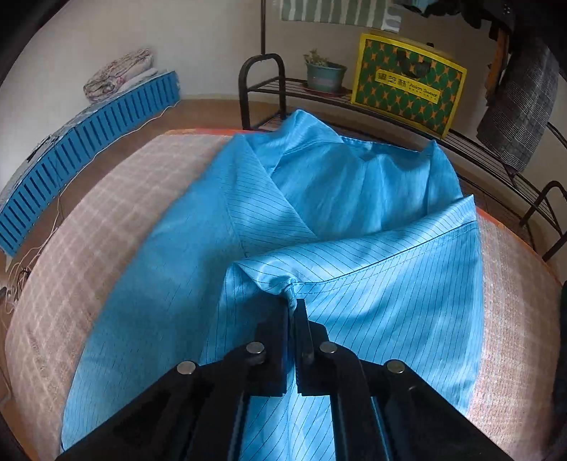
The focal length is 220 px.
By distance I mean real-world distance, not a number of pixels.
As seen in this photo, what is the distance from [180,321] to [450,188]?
0.294m

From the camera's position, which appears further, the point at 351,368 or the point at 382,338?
the point at 382,338

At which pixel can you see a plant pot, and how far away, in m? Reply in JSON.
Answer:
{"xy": [325, 74], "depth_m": 0.634}

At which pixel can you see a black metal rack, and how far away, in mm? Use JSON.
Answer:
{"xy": [269, 90], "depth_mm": 742}

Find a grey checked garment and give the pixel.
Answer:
[516, 115]

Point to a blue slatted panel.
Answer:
[80,140]

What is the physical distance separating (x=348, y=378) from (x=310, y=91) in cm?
86.0

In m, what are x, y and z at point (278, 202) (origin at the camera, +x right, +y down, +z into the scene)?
(-0.005, -0.025, 0.200)

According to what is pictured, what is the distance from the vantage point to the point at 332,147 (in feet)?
0.870

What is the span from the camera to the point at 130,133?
1.149 meters

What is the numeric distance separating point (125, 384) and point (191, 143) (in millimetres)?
366

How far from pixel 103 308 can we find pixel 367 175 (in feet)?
0.963

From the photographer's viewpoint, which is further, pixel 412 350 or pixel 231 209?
pixel 231 209

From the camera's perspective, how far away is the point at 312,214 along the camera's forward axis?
202 millimetres

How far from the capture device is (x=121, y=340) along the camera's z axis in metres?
0.132

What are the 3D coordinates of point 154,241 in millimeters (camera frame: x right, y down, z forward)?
(-122, 8, 186)

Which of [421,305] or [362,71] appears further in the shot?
[362,71]

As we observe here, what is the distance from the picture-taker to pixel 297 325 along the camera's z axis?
3.67 inches

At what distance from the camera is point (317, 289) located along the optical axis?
0.139 metres

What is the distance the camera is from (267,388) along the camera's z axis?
60 millimetres

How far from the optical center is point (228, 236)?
0.186 metres
